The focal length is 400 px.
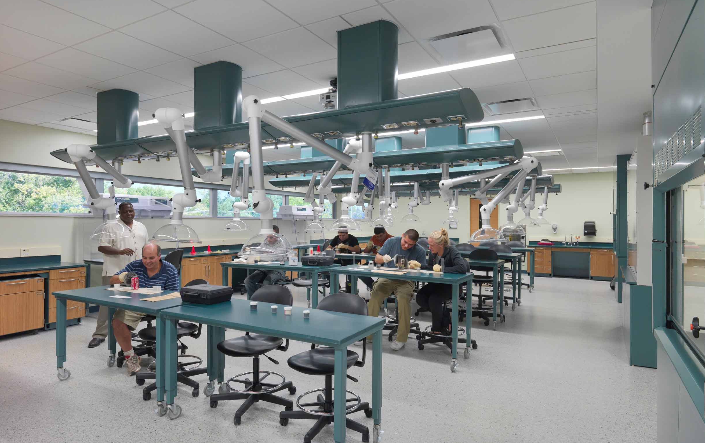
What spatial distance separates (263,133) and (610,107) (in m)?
3.63

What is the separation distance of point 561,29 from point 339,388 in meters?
2.94

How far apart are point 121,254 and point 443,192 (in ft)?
12.5

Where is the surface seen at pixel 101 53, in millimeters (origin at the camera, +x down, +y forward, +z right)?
(-1425, 3438, -2129)

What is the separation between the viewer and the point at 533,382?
361 centimetres

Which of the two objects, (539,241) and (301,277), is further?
(539,241)

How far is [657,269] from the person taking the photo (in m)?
2.18

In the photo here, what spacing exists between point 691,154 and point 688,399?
0.95m

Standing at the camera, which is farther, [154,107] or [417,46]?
[154,107]

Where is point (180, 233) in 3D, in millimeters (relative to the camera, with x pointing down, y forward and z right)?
(79, 2553, -1087)

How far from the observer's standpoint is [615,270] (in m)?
8.89

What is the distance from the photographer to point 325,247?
808cm

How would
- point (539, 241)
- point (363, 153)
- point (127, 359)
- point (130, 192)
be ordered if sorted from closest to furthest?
point (363, 153) → point (127, 359) → point (130, 192) → point (539, 241)

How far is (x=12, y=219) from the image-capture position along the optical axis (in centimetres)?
561

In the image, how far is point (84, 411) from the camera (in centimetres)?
298

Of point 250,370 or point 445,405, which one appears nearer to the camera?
point 445,405

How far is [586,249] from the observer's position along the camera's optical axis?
1025 cm

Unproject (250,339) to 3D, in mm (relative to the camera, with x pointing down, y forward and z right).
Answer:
(951, 3237, -819)

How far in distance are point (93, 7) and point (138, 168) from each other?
4945 millimetres

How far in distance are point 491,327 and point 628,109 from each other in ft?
10.2

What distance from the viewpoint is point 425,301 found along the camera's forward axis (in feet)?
15.8

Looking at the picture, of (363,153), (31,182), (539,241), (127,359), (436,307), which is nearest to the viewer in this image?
(363,153)

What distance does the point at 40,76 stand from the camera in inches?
157
